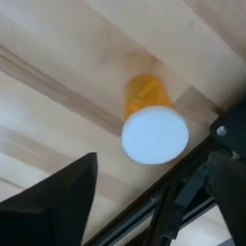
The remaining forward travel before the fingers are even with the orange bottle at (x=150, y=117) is 0.041m.
